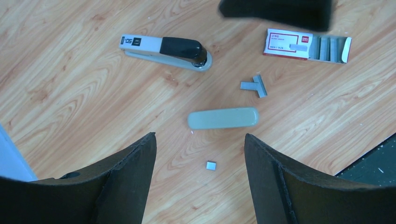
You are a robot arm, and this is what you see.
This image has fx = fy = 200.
**Question:** Identify the one closer to the camera: the red-and-white box at pixel x=288, y=44 or pixel x=36, y=156. Use a full sentence.
**Answer:** Comparing the red-and-white box at pixel x=288, y=44 and pixel x=36, y=156, the smaller distance from the camera belongs to the red-and-white box at pixel x=288, y=44.

**Question:** Compared with pixel x=302, y=201, is pixel x=91, y=81 closer to the camera?
**Answer:** no

**Question:** Guess how far the stapler at pixel x=163, y=47 is from the lens. Use a full sentence.
**Answer:** The distance from the camera to the stapler at pixel x=163, y=47 comes out to 29.4 cm.

**Question:** How long would a straight line from the red-and-white box at pixel x=288, y=44 to pixel x=312, y=140 be? Use a full sentence.
**Answer:** The red-and-white box at pixel x=288, y=44 and pixel x=312, y=140 sit about 15.4 cm from each other.

**Question:** Please report the distance between the lens and pixel x=217, y=60. Use a full sentence.
**Answer:** Along the camera's viewing axis, pixel x=217, y=60 is 33.6 cm out.

**Question:** Camera distance of pixel x=312, y=140? Use a full sentence.
**Answer:** From where the picture was taken, pixel x=312, y=140 is about 31.3 cm away.

